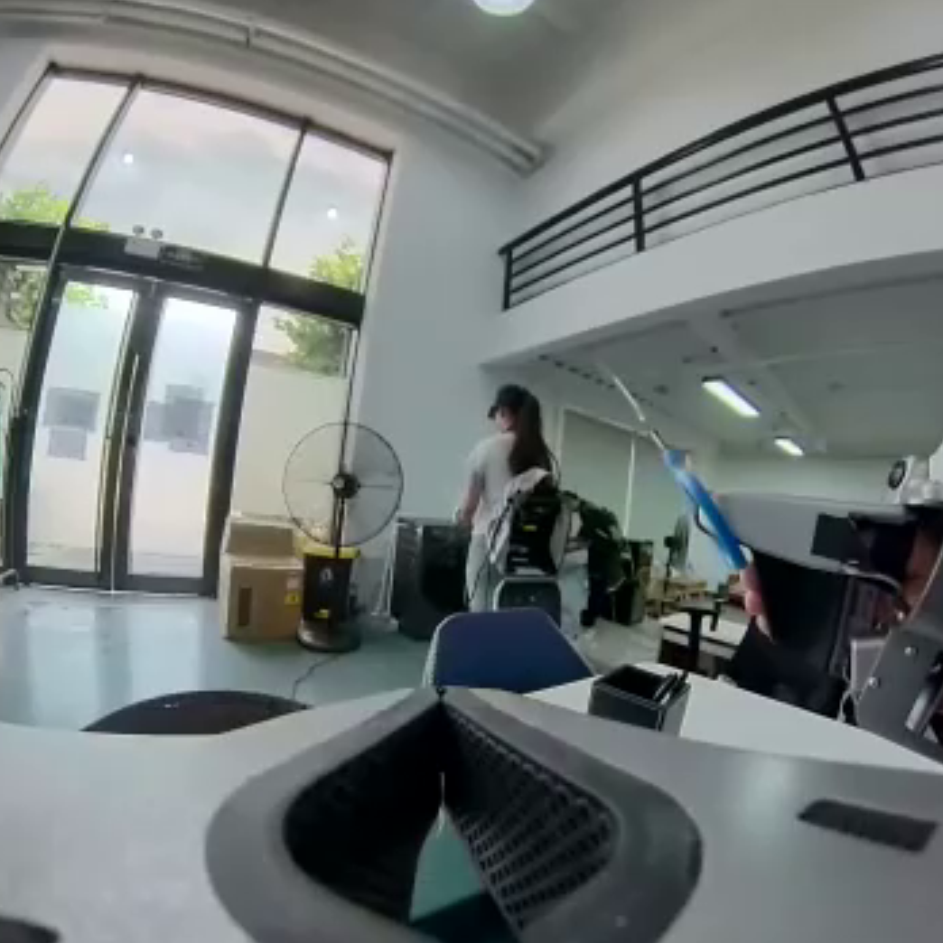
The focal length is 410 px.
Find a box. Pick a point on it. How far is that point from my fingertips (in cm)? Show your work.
Where the fingertips would meet: pixel (464, 673), depth ≈ 11.0 cm
Box: pixel (258, 586), depth ≈ 251.0 cm
Forward = object depth − fingertip depth = 251.0 − 11.0 = 240.0 cm
Right of the fingertips ≈ -116.8 cm
Down from the fingertips ≈ 60.7 cm
Distance = √(forward² + right² + down²) = √(240.0² + (-116.8)² + 60.7²) = 273.7 cm
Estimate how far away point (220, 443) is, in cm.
312.8
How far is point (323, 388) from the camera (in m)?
3.568
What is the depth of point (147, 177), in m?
2.594
